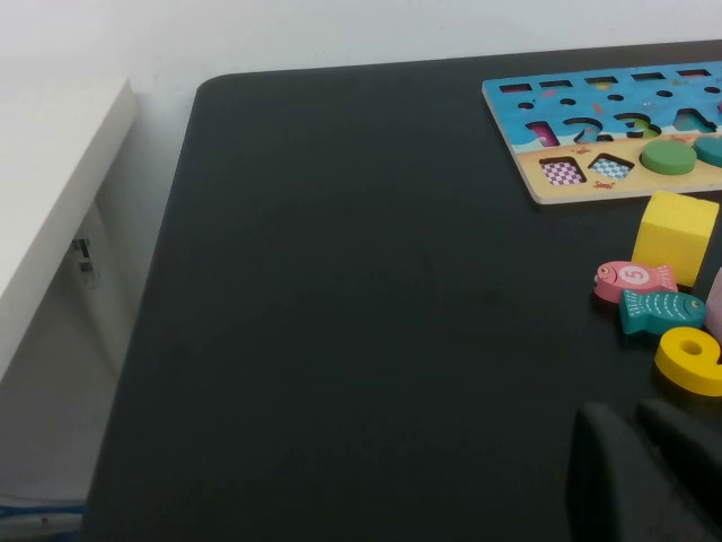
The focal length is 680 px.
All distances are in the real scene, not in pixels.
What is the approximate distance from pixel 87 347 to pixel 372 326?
0.478 m

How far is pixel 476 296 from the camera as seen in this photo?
39.9 centimetres

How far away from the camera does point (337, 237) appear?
45.0 cm

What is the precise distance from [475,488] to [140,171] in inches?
22.05

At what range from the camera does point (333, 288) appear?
1.344 ft

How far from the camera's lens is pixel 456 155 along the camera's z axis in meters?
0.527

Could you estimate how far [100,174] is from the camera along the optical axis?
1.912 feet

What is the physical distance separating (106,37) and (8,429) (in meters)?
0.477

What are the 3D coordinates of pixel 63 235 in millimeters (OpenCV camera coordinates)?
(-218, -31, 503)

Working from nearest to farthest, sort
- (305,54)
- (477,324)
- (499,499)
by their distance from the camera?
(499,499), (477,324), (305,54)

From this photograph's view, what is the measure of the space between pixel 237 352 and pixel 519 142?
0.287m

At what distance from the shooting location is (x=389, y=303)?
398 mm

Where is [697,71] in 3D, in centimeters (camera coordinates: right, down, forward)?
(29.7, -18.3, 61.4)

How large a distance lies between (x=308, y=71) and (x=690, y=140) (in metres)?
0.344

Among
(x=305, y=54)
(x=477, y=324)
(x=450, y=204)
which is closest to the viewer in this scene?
(x=477, y=324)

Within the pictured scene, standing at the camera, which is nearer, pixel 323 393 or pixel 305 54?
pixel 323 393

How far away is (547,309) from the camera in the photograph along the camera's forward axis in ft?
1.271

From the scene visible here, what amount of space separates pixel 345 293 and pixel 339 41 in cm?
34.3

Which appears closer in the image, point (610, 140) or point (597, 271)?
point (597, 271)

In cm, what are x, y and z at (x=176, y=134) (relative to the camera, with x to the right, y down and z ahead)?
(-19.2, -14.7, 71.1)

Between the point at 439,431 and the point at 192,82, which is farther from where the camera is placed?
the point at 192,82

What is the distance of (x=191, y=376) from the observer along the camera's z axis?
0.360 m

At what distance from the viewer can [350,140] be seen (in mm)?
552
